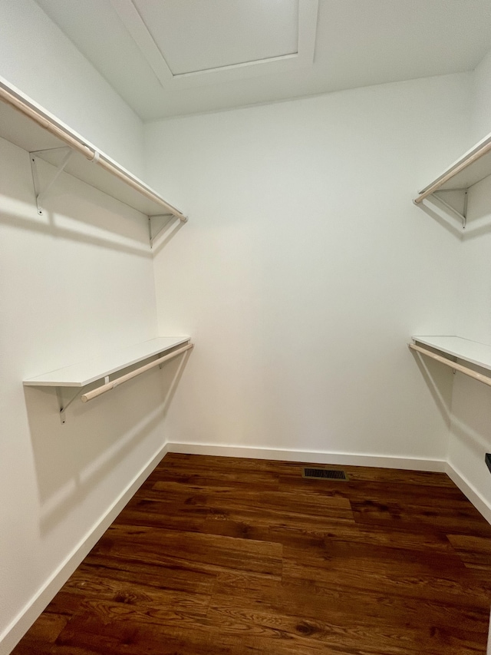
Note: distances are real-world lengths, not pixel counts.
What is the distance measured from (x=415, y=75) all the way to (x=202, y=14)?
1.30 meters

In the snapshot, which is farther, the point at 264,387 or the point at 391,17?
the point at 264,387

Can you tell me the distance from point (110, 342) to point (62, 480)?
2.33 ft

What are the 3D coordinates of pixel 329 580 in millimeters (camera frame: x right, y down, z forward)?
(382, 1151, 1203)

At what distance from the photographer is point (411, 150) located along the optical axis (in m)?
1.70

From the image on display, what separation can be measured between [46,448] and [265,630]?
45.6 inches

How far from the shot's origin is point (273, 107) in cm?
181

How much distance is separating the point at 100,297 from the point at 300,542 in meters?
1.71

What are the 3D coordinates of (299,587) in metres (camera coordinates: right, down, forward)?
(0.24, 1.16, 1.18)

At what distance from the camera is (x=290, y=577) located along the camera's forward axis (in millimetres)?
1222

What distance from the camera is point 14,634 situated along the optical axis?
101 centimetres

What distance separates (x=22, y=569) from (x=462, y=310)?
2601 mm

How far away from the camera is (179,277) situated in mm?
2066

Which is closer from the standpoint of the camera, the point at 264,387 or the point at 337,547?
the point at 337,547

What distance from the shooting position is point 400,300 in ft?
5.96

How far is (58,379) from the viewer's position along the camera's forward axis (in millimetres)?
1066

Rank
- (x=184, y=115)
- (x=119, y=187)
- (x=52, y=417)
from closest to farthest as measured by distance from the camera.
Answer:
(x=52, y=417)
(x=119, y=187)
(x=184, y=115)

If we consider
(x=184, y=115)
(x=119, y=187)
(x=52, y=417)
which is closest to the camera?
(x=52, y=417)

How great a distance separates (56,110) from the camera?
124 cm

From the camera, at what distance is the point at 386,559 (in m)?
1.29

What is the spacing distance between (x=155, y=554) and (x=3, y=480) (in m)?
0.83

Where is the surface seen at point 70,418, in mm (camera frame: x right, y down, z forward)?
(-847, 439, 1285)

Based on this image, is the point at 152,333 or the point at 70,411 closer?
the point at 70,411
